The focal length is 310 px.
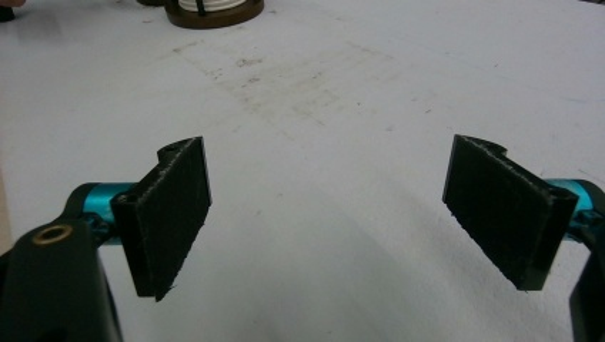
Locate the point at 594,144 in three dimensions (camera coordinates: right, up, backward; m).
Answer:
(0.163, 0.015, -0.171)

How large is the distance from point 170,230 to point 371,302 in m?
0.079

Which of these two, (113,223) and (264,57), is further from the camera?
(264,57)

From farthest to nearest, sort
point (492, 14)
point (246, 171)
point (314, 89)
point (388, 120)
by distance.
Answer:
point (492, 14) > point (314, 89) > point (388, 120) > point (246, 171)

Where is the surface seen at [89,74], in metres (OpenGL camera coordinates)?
(-0.175, 0.080, -0.253)

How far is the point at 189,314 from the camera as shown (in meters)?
0.115

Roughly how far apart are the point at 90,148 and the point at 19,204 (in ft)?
0.149

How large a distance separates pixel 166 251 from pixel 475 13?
0.358 meters

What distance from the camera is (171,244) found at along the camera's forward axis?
7.8 cm

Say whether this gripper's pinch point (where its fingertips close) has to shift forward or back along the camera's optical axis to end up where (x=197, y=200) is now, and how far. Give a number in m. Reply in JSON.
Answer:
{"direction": "back", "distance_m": 0.018}

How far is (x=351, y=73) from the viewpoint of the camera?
23.3 centimetres

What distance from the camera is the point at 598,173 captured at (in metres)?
0.157

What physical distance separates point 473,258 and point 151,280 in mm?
121

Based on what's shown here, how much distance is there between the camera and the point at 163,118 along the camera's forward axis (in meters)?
0.204

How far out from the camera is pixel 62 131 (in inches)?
7.91

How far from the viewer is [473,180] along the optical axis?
0.094 meters

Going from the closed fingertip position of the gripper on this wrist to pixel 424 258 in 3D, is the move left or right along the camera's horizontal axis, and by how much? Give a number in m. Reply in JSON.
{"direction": "right", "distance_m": 0.042}

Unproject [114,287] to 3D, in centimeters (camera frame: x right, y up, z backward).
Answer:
(-7.5, -4.7, -12.4)

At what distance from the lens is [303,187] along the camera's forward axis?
0.518ft

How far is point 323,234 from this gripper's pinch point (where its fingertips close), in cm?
3.3

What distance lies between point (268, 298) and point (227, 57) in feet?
0.688

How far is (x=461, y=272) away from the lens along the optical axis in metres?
0.124

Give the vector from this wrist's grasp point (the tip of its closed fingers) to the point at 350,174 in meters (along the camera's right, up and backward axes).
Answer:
(0.017, 0.007, -0.051)

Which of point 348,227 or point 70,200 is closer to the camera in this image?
point 70,200

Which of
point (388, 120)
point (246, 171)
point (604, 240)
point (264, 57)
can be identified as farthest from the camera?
point (264, 57)

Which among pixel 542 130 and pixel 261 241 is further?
pixel 542 130

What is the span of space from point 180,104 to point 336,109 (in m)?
0.107
